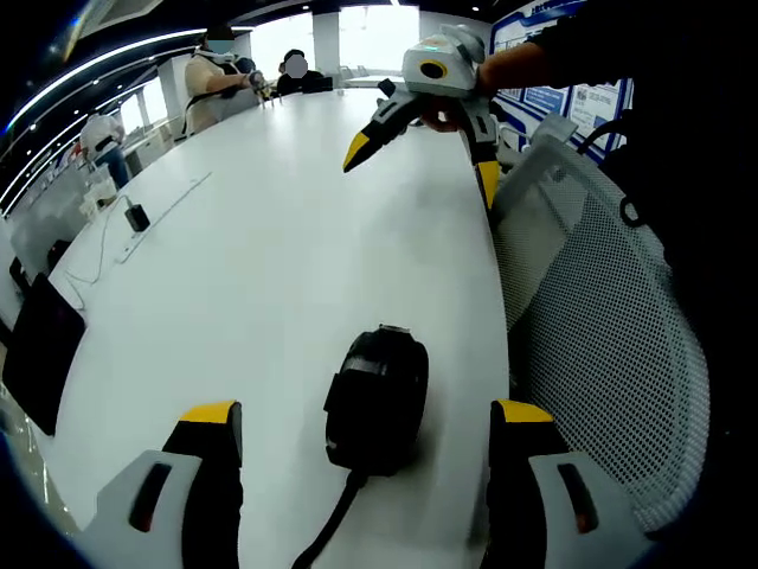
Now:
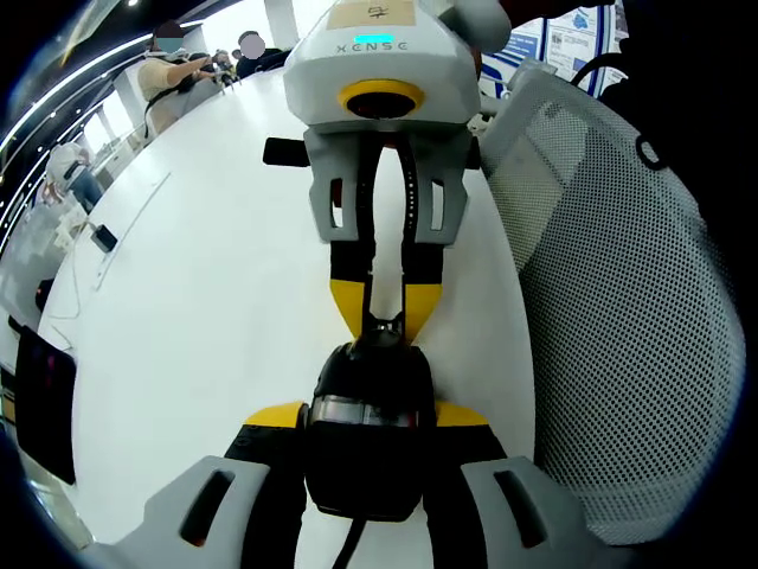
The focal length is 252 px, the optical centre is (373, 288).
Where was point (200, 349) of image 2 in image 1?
[227, 333]
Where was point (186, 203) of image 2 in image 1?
[224, 206]
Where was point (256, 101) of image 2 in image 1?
[296, 120]
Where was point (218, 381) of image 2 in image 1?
[240, 362]
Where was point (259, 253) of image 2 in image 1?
[292, 264]
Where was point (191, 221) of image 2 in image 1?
[228, 223]
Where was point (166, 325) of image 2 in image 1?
[194, 308]
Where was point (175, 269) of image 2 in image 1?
[210, 262]
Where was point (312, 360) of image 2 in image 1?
[327, 356]
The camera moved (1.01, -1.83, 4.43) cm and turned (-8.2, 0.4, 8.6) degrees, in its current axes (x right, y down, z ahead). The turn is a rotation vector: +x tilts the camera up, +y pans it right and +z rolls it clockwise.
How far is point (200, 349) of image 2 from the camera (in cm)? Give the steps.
Match in image 1: (227, 333)
Lens distortion: too large to triangulate
Depth by eye ≈ 17.7 cm
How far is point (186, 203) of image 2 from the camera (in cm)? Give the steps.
Match in image 1: (224, 206)
Lens distortion: too large to triangulate
Depth by eye ≈ 29.6 cm
